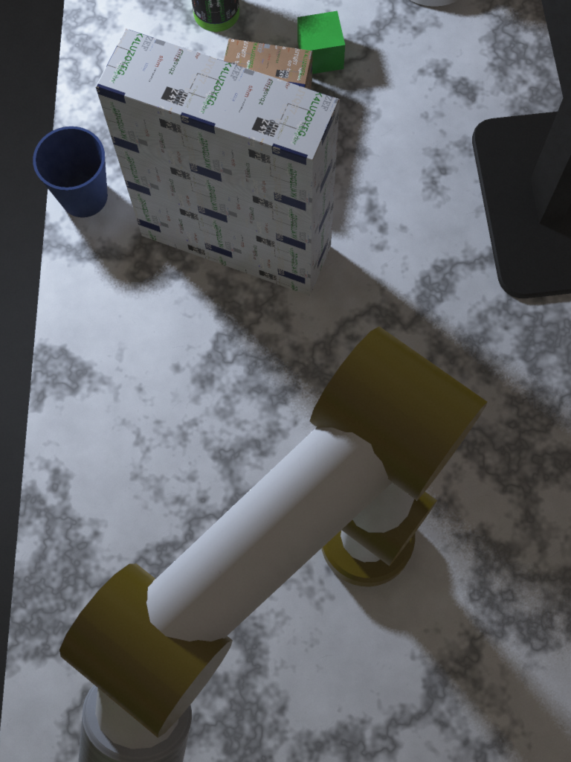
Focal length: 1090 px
[INFO] 3D distance between the cup at [73, 167] and the point at [35, 164] (centimetres): 8
[INFO] lens-to-point at [512, 221] distance (centimetres): 120
[INFO] range to the box at [224, 158] (centimetres): 97
[INFO] the cube at [322, 40] camera depth (centimetres): 123
[INFO] the cup at [73, 167] distance from lens (centimetres): 121
[INFO] the point at [133, 699] depth (from camera) (centimetres): 63
